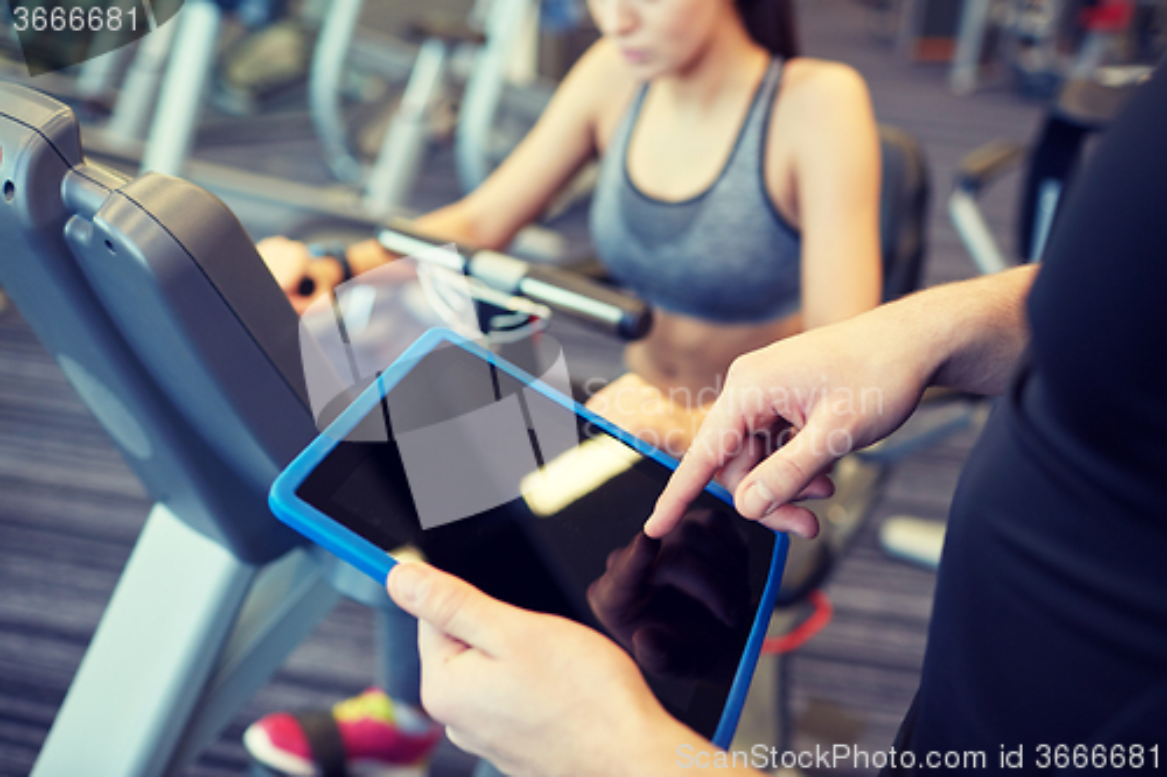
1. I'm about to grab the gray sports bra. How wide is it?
278 mm.
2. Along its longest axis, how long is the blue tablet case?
271 mm.
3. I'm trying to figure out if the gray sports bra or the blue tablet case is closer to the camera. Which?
The blue tablet case.
